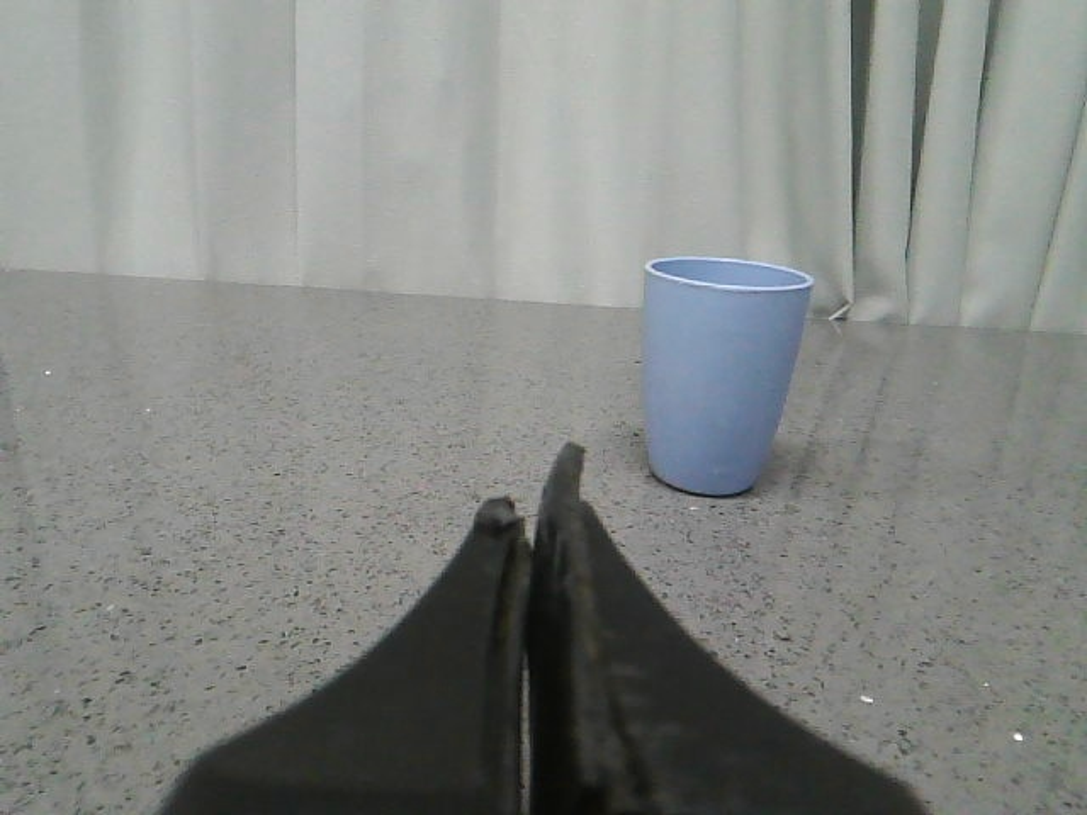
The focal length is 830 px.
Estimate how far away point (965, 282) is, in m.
0.807
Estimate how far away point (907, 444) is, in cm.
49.3
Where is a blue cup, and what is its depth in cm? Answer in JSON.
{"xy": [722, 321], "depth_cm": 36.7}
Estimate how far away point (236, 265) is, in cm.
78.9
